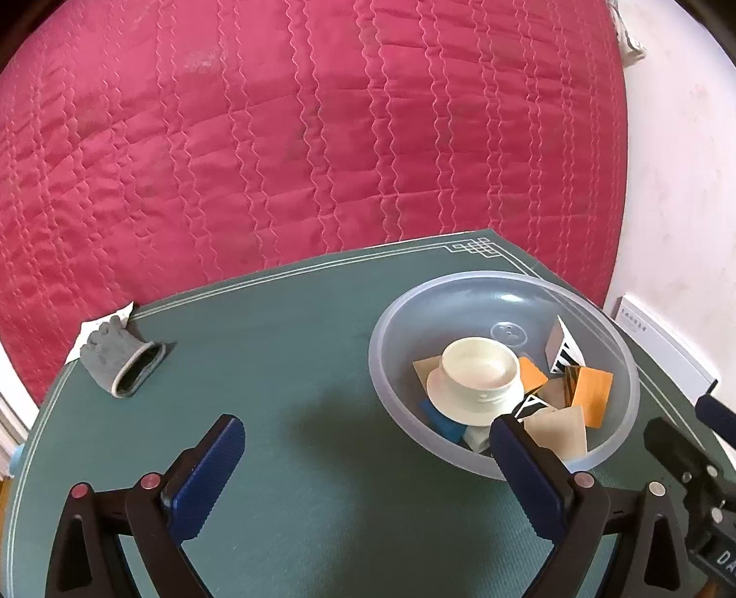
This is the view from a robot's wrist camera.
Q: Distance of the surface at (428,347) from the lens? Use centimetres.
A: The surface at (428,347) sits about 25.8 cm away.
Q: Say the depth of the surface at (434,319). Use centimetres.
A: The surface at (434,319) sits about 27.7 cm away.
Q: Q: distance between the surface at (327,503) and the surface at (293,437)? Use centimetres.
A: roughly 5.9 cm
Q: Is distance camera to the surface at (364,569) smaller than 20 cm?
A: Yes
